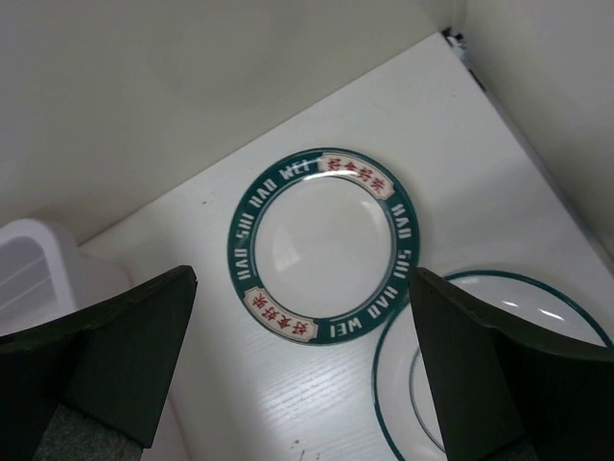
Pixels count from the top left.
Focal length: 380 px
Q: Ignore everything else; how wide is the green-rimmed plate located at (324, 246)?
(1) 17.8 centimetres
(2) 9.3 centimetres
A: (1) 17.8 centimetres
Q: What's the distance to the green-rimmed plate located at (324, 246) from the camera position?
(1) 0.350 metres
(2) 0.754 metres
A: (1) 0.350 metres
